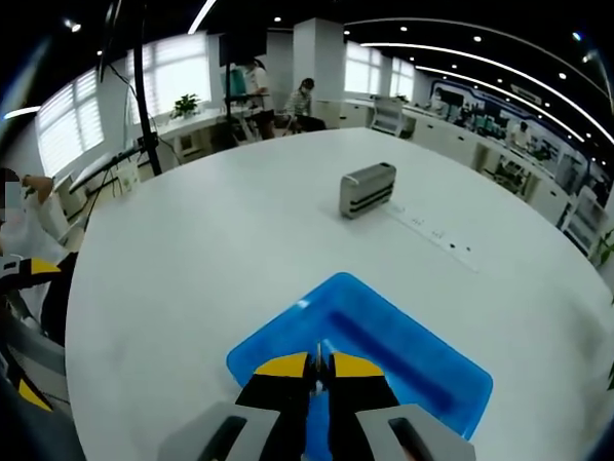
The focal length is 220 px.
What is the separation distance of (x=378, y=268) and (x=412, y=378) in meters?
0.137

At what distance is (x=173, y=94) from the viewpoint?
2.780 meters

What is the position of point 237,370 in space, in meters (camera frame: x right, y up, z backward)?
(-0.046, -0.087, -0.112)

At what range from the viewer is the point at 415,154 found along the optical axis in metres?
0.646

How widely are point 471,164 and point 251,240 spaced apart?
8.068ft

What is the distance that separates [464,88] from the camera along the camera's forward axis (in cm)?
361.7

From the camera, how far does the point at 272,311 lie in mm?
205

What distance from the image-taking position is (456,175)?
53.4 centimetres

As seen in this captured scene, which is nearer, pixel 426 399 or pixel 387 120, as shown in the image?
pixel 426 399

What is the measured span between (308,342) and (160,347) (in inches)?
6.09

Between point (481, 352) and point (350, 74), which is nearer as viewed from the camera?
point (481, 352)

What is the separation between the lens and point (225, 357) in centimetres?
16.2

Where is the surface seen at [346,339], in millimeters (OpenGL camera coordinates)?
(35, -98, -177)

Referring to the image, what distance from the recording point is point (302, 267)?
9.89 inches

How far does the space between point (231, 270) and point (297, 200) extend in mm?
176

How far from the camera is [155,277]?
0.233m

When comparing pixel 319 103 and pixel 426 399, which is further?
pixel 319 103

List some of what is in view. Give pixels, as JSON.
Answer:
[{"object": "tweezers", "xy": [317, 356]}]
